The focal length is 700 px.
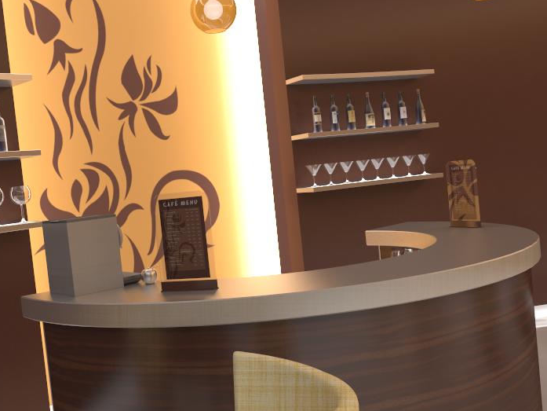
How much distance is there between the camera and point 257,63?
635 cm

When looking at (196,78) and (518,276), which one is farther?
(196,78)

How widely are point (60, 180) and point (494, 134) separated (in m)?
3.80

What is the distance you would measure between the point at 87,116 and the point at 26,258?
1.50 meters

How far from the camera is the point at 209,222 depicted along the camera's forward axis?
288 cm

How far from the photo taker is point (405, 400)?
9.14 ft

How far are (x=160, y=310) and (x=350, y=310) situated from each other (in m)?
0.73

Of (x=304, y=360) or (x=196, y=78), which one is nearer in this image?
(x=304, y=360)

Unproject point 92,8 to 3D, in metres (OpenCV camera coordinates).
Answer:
(-1.42, -1.54, 5.39)

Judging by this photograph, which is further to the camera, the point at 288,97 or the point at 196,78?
the point at 196,78

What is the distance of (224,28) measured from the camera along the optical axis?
4.45 metres

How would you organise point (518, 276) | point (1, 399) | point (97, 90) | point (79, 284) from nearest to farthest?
point (79, 284) → point (518, 276) → point (1, 399) → point (97, 90)

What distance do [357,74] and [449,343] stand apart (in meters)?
3.16

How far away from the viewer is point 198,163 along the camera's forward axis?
595 centimetres

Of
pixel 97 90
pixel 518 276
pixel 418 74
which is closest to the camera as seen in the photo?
pixel 518 276

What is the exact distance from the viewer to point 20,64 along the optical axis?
5033 mm

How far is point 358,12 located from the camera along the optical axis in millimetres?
5894

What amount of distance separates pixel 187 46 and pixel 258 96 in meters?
0.83

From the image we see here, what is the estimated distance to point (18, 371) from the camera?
417 cm

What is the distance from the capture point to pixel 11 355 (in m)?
4.14

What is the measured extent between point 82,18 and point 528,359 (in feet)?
13.1

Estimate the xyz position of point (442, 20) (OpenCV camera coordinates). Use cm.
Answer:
(148, -162, 619)

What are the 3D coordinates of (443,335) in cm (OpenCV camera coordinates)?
(69, 53, 287)
